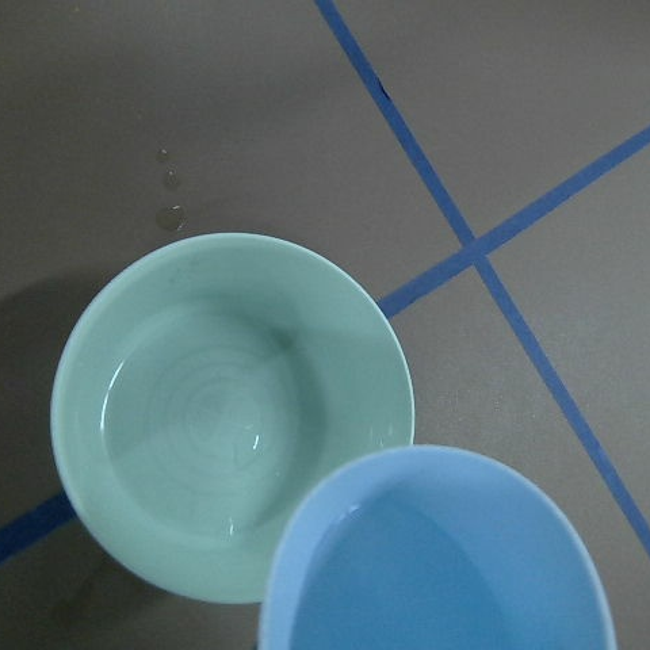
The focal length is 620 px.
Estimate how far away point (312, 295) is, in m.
0.240
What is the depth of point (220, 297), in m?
0.239
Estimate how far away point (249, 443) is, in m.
0.245
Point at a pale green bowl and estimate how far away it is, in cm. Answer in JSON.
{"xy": [232, 369], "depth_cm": 24.8}
